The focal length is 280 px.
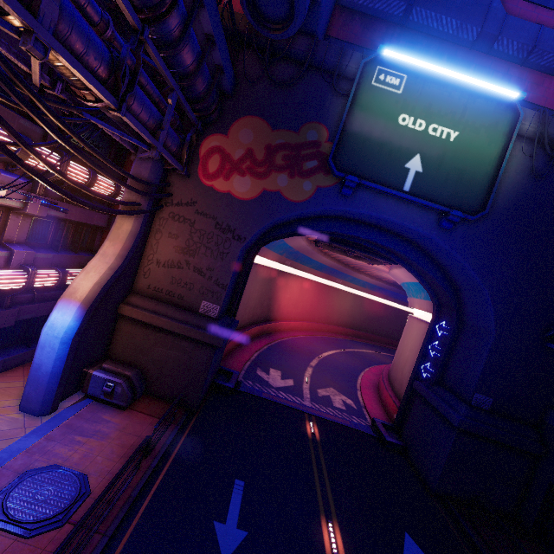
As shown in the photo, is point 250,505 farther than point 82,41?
Yes

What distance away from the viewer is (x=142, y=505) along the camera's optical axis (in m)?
8.46

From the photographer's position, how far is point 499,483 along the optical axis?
44.3ft

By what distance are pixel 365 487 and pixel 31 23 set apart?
18095 mm

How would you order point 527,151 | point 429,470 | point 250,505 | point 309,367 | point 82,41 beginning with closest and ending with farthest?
point 82,41 → point 250,505 → point 527,151 → point 429,470 → point 309,367

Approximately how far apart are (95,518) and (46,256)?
33.3 ft

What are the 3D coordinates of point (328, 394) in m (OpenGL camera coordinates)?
(4.01, -9.14, -21.58)

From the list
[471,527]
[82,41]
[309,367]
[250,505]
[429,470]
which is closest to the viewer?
[82,41]

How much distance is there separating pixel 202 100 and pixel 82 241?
32.0 feet

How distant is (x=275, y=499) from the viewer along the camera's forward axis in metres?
10.3

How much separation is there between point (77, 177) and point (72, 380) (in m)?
8.49

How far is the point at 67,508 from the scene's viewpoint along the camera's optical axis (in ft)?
24.5

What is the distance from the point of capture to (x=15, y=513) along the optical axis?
6934mm

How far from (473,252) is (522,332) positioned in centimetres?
466

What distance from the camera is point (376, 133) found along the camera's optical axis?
1277 cm

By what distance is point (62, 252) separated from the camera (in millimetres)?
13133

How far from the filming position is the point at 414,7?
14.5 metres

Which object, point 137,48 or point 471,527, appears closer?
point 137,48

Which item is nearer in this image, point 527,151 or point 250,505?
point 250,505

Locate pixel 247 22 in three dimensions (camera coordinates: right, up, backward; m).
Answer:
(-1.39, 11.90, -12.93)

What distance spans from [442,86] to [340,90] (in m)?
4.56

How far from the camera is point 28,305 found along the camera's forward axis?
1200 cm

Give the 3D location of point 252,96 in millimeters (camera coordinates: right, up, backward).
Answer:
(-1196, 8750, -13430)
